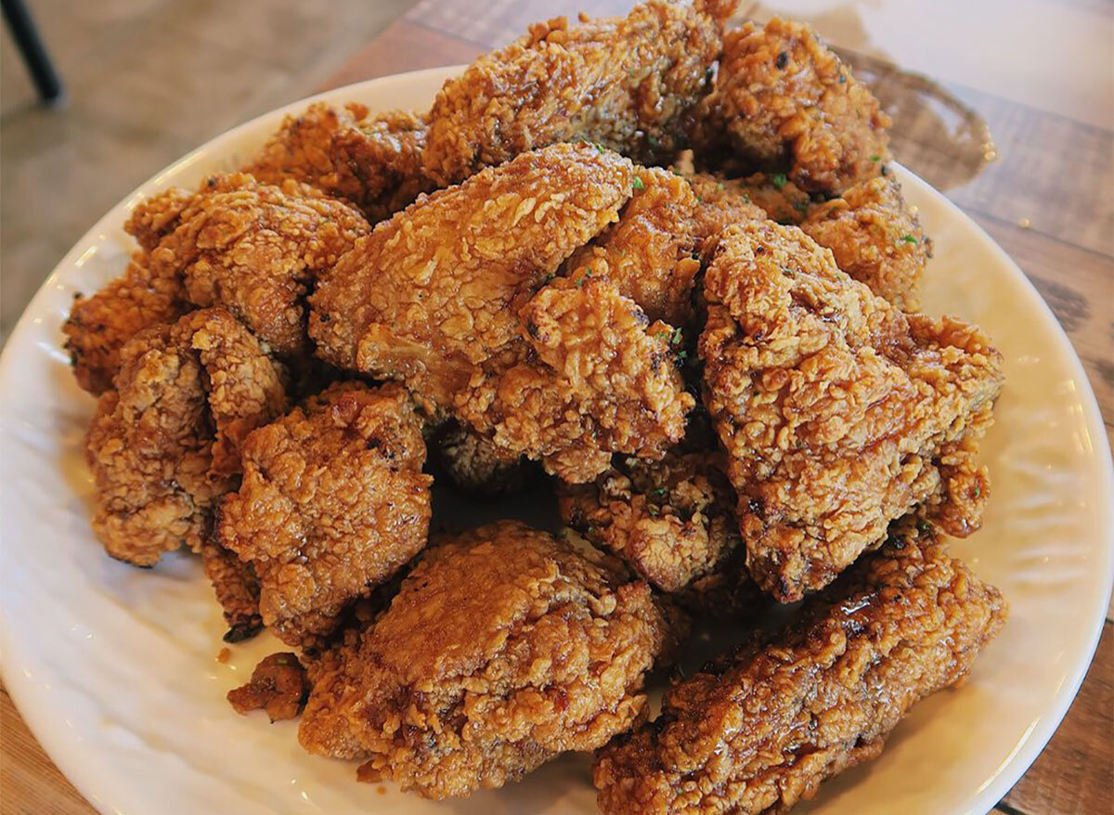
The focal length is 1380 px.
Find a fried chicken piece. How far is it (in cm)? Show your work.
Location: (834, 407)
Endpoints: (750, 224), (884, 535)
Apparent size = √((884 - 750)² + (535 - 224)²) = 339 px
Real size ≈ 8.5 cm
Depth = focal length · real size / apparent size = 1380 · 8.5 / 339 = 34.6 cm
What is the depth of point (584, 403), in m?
0.345
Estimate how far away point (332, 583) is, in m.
0.364
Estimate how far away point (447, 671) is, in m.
0.343
